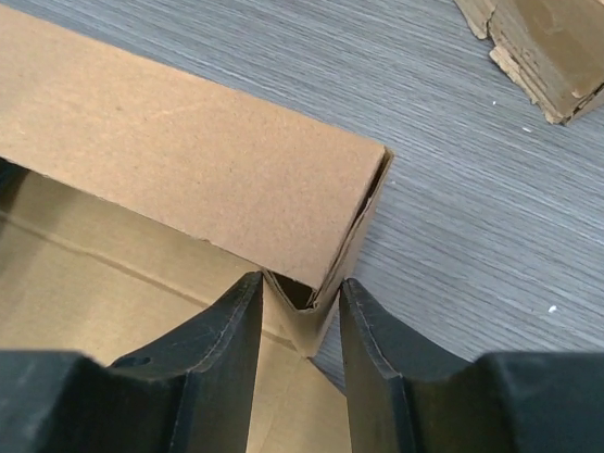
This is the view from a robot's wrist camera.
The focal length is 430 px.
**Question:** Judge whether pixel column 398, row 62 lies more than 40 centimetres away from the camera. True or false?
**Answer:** false

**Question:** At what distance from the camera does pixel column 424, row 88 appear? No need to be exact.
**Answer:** approximately 23 centimetres

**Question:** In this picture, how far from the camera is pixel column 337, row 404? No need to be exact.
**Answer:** approximately 18 centimetres

